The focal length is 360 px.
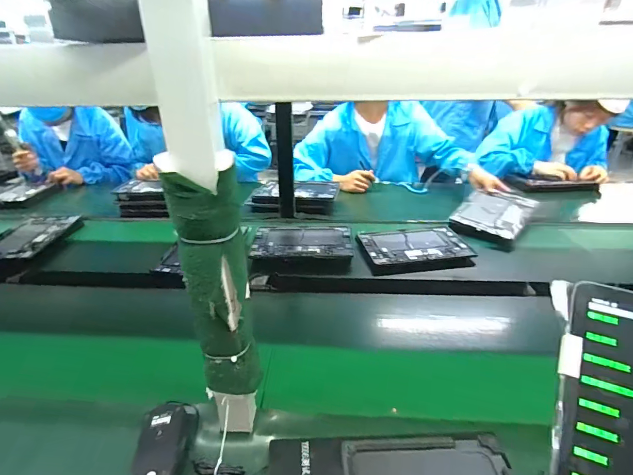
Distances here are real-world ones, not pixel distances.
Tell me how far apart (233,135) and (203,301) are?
3.768 feet

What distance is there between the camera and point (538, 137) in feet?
4.807

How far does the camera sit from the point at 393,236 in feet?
3.196

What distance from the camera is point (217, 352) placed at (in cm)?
39.4

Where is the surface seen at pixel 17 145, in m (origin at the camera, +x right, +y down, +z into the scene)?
(-1.121, -0.343, 1.313)

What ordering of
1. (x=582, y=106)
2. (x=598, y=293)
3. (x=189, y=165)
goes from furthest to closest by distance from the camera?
1. (x=582, y=106)
2. (x=189, y=165)
3. (x=598, y=293)

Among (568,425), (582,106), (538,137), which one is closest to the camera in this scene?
(568,425)

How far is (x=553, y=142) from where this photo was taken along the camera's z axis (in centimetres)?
144.5

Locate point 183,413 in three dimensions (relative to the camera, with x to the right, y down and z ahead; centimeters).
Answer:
(-17.8, 23.6, 47.3)

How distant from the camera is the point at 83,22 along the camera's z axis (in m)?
0.311

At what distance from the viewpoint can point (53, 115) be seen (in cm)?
152.3

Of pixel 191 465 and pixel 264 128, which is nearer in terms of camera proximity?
pixel 191 465

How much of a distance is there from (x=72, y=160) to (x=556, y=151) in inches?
77.05

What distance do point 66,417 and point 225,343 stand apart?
32.4 centimetres

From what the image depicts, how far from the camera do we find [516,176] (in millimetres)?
1388

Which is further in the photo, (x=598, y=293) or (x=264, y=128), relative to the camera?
(x=264, y=128)

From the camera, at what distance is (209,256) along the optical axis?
0.339 metres

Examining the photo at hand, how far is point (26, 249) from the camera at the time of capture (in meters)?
0.880

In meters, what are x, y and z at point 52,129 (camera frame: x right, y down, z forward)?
(-1.099, -0.447, 1.462)

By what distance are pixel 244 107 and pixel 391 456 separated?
1.250 m

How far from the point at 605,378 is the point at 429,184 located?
1.218 meters

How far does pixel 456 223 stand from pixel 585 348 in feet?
2.676

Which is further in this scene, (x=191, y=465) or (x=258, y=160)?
(x=258, y=160)
